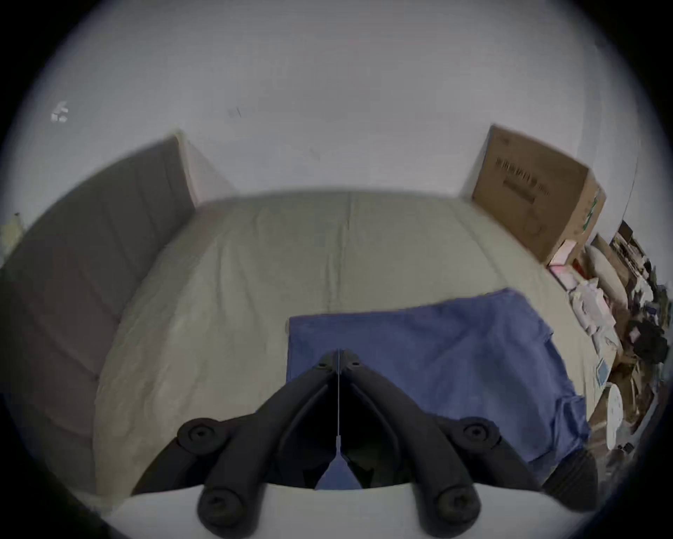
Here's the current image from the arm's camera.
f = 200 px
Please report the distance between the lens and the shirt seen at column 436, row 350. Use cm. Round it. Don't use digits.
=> Thirty-two centimetres
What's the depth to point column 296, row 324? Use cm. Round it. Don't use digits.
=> Thirty-five centimetres
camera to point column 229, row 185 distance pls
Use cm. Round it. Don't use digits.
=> Seventy-six centimetres
